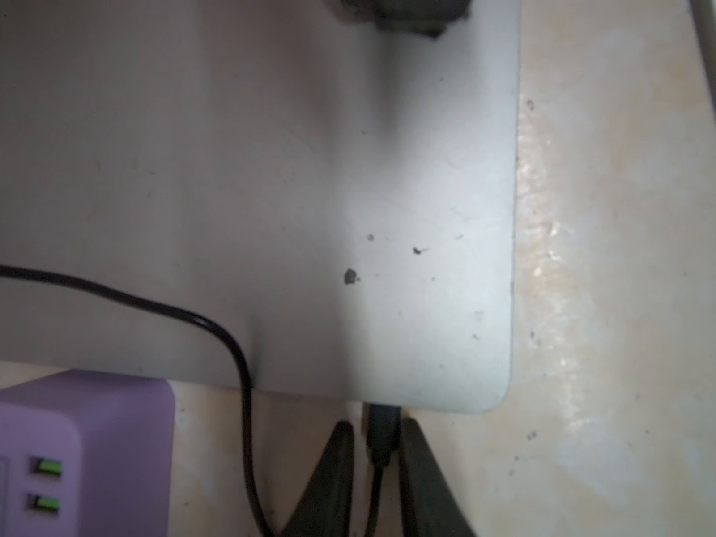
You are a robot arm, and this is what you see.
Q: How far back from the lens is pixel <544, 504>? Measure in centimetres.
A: 8.9
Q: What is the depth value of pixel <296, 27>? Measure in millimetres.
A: 91
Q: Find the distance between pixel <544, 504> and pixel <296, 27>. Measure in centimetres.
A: 15.4
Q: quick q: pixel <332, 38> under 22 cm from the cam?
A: yep
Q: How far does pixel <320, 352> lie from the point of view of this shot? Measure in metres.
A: 0.090
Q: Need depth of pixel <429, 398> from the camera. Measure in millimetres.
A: 84
